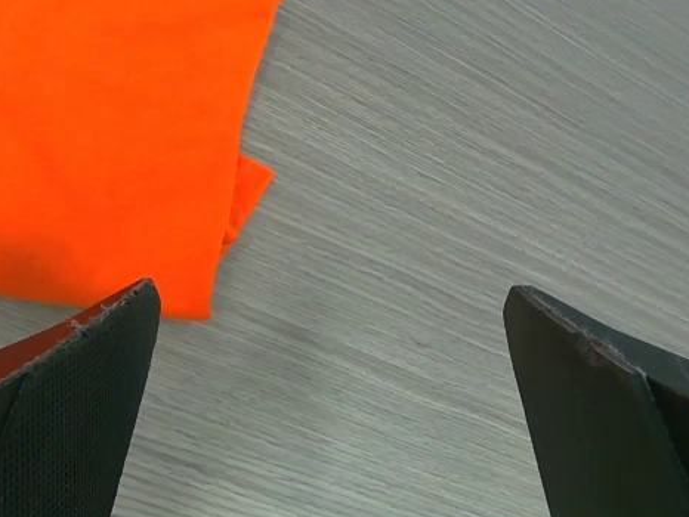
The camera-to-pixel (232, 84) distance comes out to 27 cm.
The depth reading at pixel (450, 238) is 31 cm.
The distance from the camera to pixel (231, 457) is 25 cm.
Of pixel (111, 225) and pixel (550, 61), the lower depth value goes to pixel (111, 225).
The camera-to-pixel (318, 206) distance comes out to 29 cm.
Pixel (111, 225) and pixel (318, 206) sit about 10 cm from each other.
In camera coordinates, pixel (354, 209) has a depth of 30 cm.
